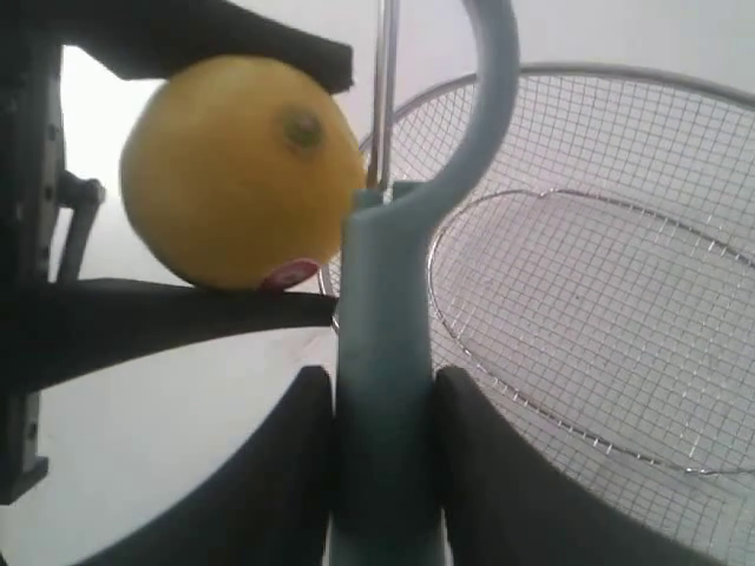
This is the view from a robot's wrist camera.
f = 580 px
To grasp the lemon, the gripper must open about 5.6 cm.
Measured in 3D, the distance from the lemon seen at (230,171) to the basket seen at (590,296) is 26.0 cm.
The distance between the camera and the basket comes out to 33.0 cm.
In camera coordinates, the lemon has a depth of 12.2 cm.
